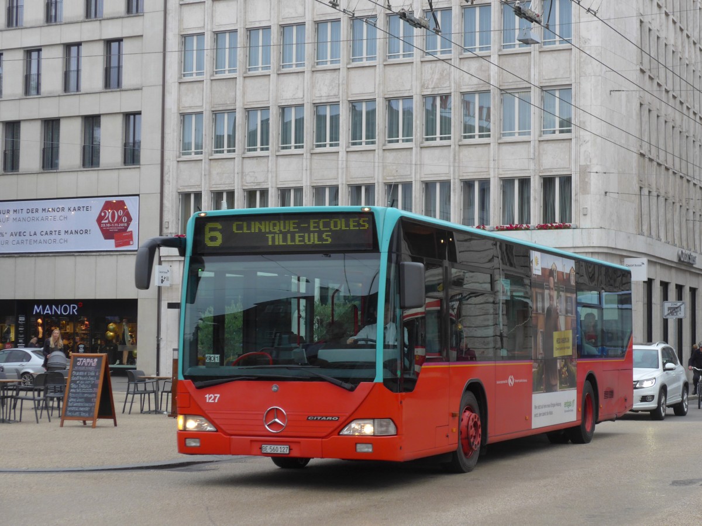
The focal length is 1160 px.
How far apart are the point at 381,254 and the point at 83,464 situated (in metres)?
4.98

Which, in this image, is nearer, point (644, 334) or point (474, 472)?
point (474, 472)

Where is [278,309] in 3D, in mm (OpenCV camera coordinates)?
(-725, 466, 11617)

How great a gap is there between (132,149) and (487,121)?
14.2 metres

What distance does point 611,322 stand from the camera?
19.4 metres

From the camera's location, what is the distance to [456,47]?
133 ft

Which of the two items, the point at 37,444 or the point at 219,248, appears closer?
the point at 219,248

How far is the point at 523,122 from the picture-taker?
39.7m

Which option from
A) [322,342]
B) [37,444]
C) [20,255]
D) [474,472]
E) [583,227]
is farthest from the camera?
[20,255]

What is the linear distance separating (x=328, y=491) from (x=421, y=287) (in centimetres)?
232

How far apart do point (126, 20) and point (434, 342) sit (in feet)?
119

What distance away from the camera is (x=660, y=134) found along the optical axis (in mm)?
46156

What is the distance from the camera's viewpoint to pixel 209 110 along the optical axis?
145 ft

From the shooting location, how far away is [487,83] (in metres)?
40.1

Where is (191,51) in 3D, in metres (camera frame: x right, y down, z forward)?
(-6.17, -8.19, 44.84)

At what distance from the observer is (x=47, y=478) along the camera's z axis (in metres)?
12.6

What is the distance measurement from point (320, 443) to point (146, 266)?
2.47 meters

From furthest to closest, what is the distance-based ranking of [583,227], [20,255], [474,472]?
[20,255]
[583,227]
[474,472]

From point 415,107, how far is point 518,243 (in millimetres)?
26536

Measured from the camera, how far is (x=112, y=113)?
149 feet

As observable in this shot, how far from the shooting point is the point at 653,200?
44562 mm

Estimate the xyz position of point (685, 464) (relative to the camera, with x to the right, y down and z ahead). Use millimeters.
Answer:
(4163, 2505, 14398)
